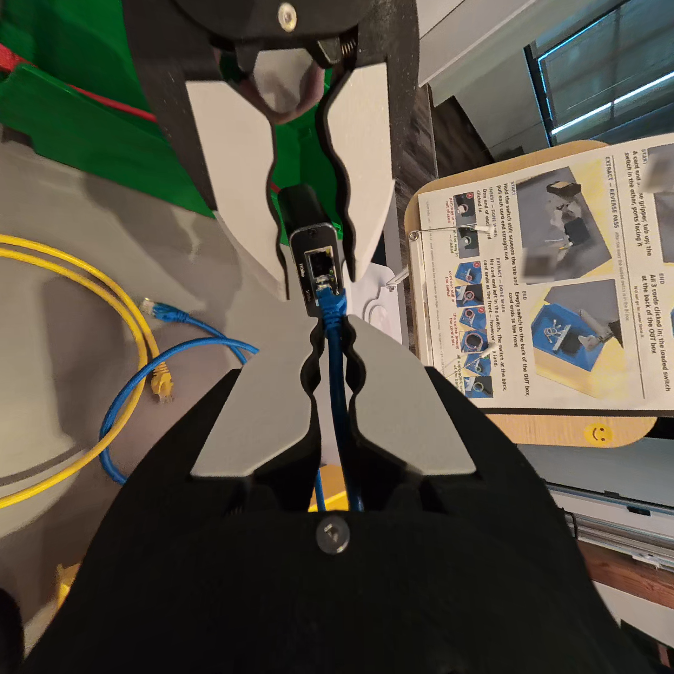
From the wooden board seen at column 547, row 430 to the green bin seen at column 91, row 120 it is 0.49 m.
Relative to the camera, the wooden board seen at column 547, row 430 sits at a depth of 0.33 m.
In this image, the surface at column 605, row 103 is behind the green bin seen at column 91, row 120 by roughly 3.57 m.
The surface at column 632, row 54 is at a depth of 3.12 m.
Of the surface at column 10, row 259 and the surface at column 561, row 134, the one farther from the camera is the surface at column 561, row 134.
